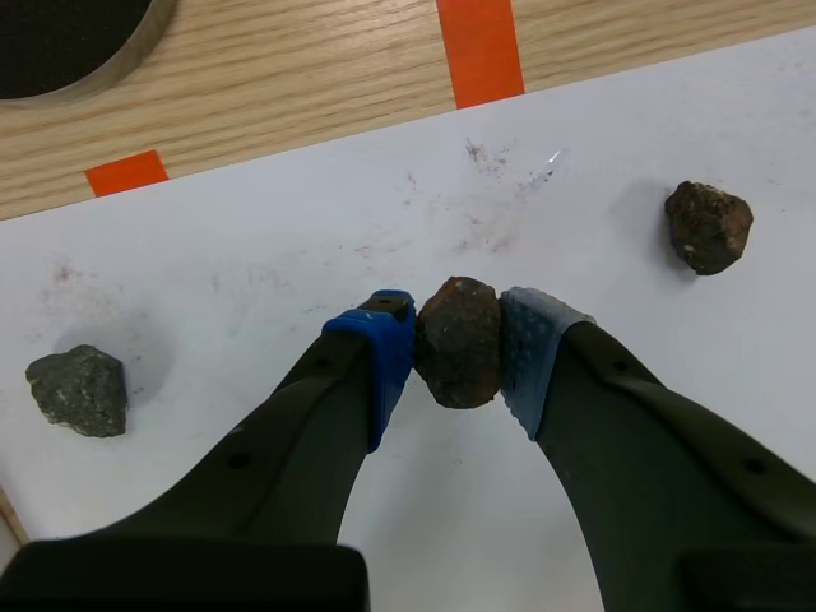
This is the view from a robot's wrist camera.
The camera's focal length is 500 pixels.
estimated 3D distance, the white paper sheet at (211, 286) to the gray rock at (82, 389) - 1.7 inches
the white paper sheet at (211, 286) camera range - 5.7 inches
